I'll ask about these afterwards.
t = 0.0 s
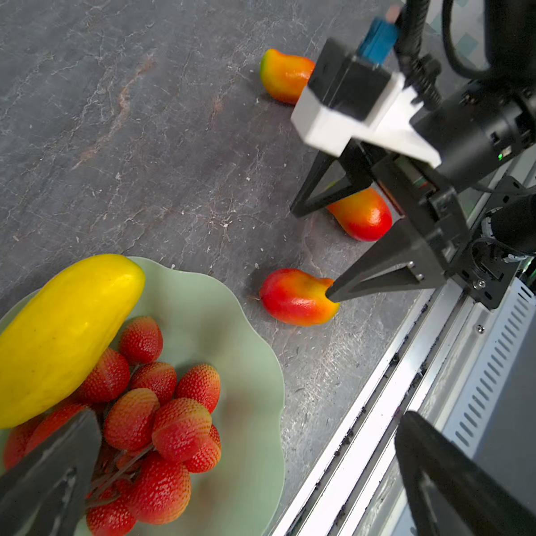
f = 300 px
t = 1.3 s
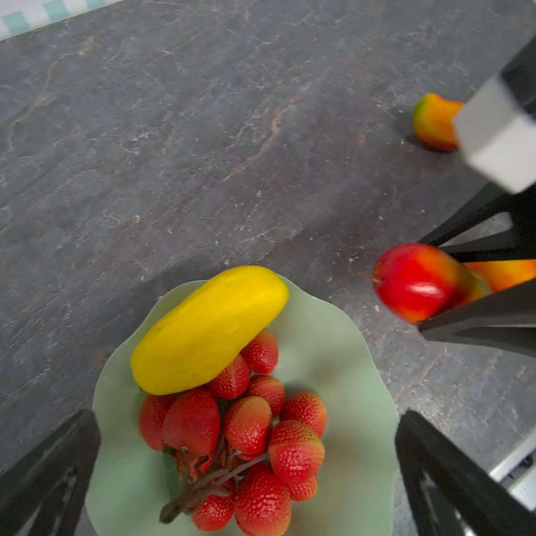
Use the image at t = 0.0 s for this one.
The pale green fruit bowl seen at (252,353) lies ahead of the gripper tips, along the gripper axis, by 125 millimeters.
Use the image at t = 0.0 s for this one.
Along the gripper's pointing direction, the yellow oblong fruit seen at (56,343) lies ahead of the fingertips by 77 millimeters.
